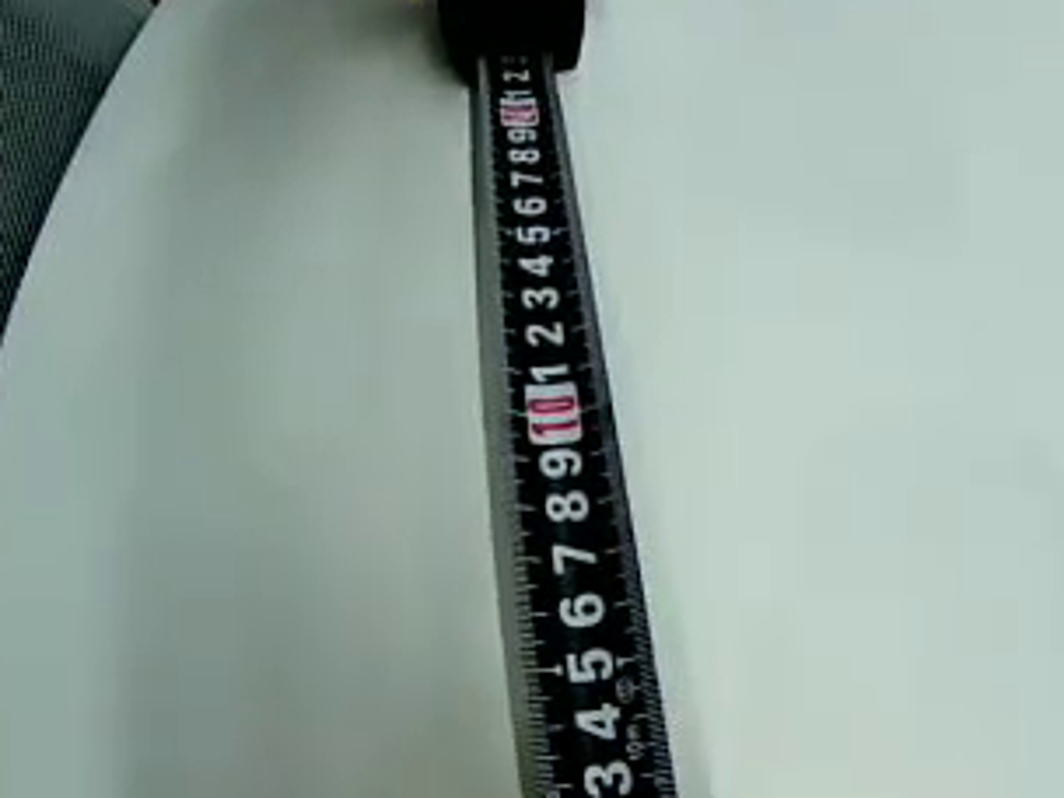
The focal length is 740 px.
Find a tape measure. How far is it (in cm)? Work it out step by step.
Location: (575, 617)
Opposite edges: (499, 520), (623, 498)
Span in the image = sqrt((623 - 499)^2 + (520 - 498)^2) = 126 px
Actual span ≈ 2.4 cm
Depth = focal length * actual span / span in the image = 740 * 2.4 / 126 = 14.1 cm
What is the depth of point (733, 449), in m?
0.157
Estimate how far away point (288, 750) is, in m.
0.134
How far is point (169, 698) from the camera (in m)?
0.137
